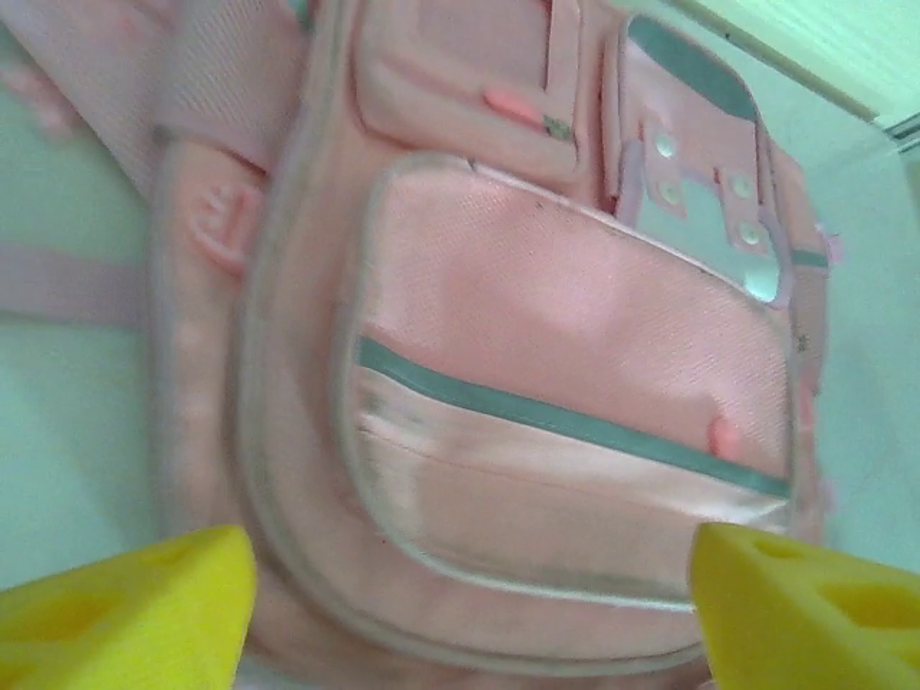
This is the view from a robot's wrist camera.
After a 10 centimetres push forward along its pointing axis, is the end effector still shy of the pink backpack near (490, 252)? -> yes
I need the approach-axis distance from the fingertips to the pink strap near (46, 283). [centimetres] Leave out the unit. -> 12.3
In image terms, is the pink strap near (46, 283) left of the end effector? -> yes
